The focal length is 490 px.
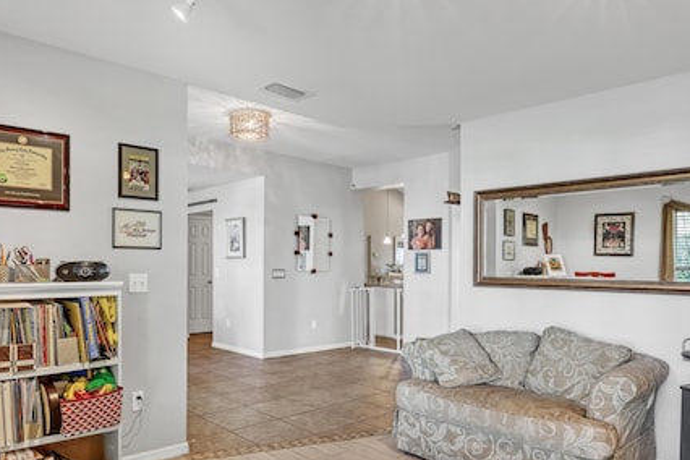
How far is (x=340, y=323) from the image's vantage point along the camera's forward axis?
283 inches

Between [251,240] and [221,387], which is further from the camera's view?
[251,240]

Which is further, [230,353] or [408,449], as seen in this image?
[230,353]

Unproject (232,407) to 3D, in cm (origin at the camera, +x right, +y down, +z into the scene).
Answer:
(-100, 157, 412)

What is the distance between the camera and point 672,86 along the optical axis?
11.0ft

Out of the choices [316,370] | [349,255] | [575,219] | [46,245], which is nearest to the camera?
[46,245]

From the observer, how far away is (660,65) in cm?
320

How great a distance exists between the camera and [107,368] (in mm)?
2614

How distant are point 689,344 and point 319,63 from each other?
2813 mm

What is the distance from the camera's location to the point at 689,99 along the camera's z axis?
3.29 metres

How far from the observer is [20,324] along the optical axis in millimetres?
2268

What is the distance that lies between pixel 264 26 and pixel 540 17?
1.35 metres

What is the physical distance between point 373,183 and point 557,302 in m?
3.72

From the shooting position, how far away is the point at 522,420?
273cm

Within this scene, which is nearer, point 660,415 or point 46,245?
point 46,245

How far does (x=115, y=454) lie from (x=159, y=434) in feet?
1.58

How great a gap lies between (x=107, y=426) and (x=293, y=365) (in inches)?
139

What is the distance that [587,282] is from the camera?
355 centimetres

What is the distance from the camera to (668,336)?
127 inches

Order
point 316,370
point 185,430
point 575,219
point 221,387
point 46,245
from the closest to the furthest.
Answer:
point 46,245 → point 185,430 → point 575,219 → point 221,387 → point 316,370

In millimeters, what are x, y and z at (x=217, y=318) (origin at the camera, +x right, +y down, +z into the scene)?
(-1903, 1314, 6994)

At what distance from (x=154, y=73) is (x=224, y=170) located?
2820 millimetres

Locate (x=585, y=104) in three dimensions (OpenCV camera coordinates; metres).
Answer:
(1.65, -0.86, 3.69)
